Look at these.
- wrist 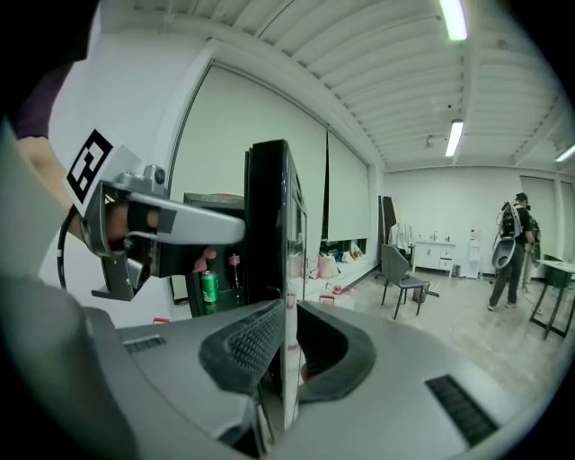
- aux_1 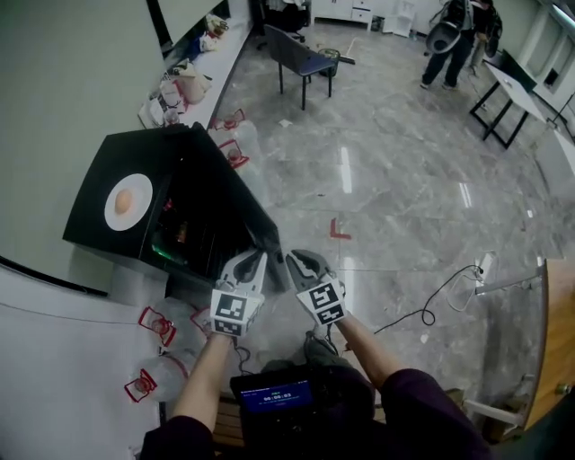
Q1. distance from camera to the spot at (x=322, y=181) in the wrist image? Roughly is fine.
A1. around 1.8 m

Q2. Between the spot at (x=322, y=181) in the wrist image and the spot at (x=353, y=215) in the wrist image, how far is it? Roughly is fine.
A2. around 1.0 m

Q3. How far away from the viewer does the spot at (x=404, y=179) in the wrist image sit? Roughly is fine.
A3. around 2.9 m

